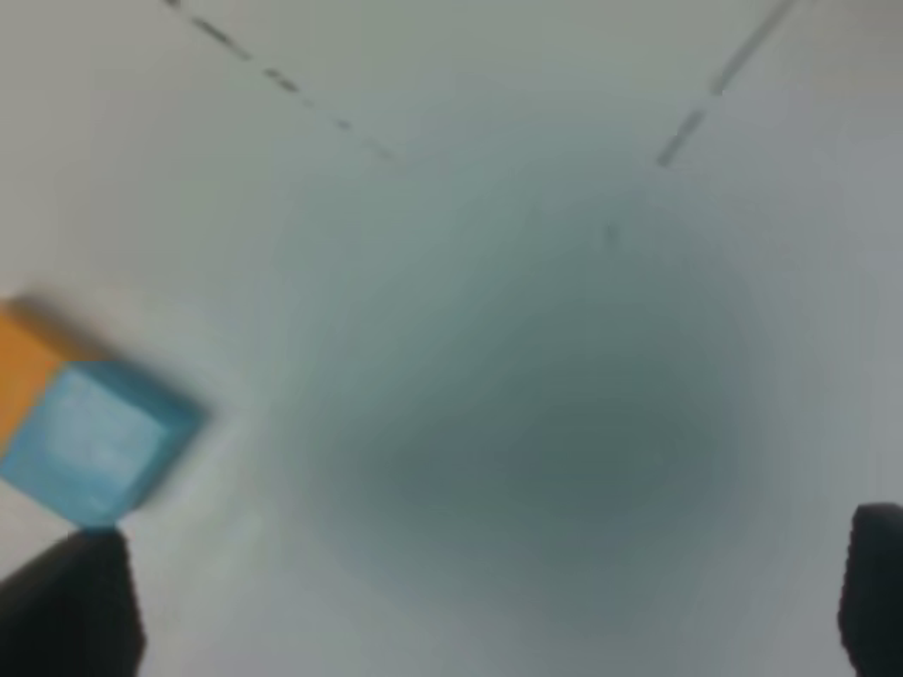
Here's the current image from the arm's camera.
If I crop the image to keep only what lies left of the gripper, will the cyan cube at (x=93, y=446) still be in the crop?
Yes
For a grab at the centre of this view, which way should the robot correct to get the cyan cube at (x=93, y=446), right or left?
Left
